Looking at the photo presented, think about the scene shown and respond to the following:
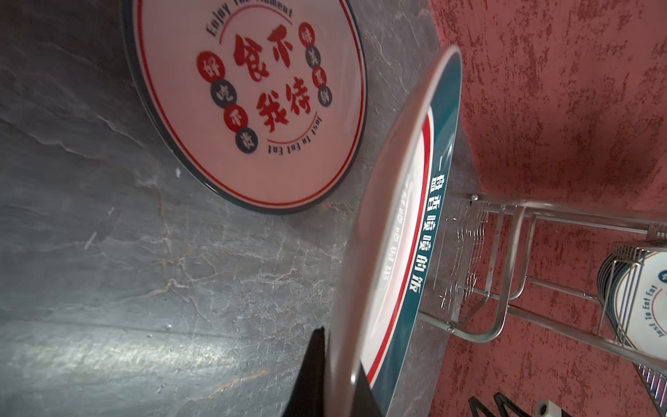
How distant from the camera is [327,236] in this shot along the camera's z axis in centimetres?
27.5

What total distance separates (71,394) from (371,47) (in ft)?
1.236

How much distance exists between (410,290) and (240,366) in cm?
16.9

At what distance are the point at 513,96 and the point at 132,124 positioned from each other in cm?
61.3

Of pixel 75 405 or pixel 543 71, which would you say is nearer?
pixel 75 405

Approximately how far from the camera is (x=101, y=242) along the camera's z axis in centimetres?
13.7

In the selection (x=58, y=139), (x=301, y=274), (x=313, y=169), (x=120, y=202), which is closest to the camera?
(x=58, y=139)

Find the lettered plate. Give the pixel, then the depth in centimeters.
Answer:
(249, 101), 18.0 centimeters

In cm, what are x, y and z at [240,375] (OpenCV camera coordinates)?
(-8.4, 14.6, 21.7)

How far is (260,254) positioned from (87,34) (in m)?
0.167

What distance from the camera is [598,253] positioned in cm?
67.7

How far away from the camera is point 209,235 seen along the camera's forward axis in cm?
17.9

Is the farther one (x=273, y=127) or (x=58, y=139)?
(x=273, y=127)

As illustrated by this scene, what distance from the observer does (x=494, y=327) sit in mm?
376

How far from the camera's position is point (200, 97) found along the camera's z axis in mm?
155

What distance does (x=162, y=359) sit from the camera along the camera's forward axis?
169 millimetres

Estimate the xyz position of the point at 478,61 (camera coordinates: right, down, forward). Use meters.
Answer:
(0.279, -0.257, 0.443)

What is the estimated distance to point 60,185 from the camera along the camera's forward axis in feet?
0.402
